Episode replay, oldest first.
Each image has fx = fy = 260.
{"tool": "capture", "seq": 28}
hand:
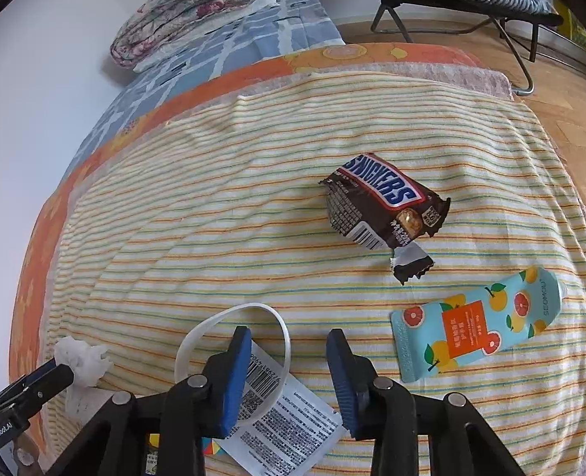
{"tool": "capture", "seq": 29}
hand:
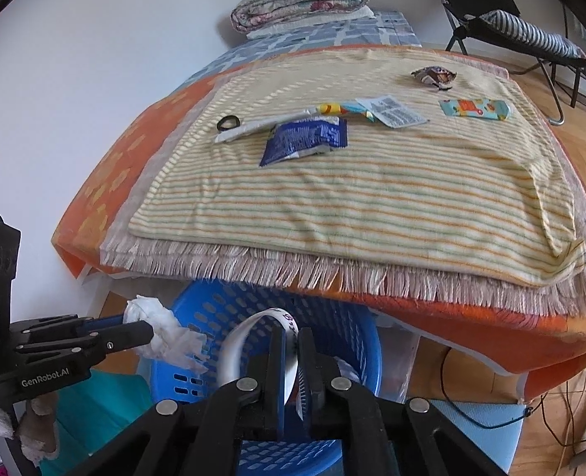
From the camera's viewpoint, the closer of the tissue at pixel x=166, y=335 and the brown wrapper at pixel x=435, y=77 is the tissue.
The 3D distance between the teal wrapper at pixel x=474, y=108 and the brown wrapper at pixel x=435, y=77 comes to 7.5 centimetres.
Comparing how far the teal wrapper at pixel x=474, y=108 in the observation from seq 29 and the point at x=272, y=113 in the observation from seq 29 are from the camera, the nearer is the teal wrapper at pixel x=474, y=108 in the observation from seq 29.
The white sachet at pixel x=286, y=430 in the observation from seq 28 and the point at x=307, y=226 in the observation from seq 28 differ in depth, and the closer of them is the white sachet at pixel x=286, y=430 in the observation from seq 28.
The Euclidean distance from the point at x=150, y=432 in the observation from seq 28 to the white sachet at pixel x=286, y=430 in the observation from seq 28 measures 7.6 centimetres.
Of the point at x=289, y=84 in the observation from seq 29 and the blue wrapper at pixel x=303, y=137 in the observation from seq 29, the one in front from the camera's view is the blue wrapper at pixel x=303, y=137 in the observation from seq 29.
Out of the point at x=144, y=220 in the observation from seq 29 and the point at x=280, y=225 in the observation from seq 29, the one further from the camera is the point at x=144, y=220 in the observation from seq 29.
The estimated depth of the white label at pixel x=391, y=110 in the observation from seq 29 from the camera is 26.8 centimetres.
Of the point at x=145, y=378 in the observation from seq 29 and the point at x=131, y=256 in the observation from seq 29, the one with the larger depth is the point at x=145, y=378 in the observation from seq 29.
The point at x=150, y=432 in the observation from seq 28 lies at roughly 5.4 centimetres from the camera.
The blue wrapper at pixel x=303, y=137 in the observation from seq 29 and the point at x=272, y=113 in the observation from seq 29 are 13.2 centimetres apart.
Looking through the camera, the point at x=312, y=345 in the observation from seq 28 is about 12.4 centimetres away.
